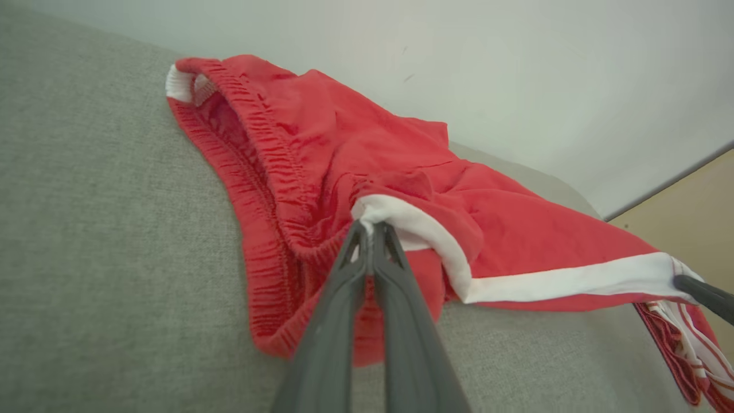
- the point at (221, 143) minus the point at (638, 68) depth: -384 mm
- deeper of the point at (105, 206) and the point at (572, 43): the point at (572, 43)
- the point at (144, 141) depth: 127 mm
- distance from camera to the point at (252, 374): 93 mm
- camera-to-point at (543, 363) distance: 165 mm
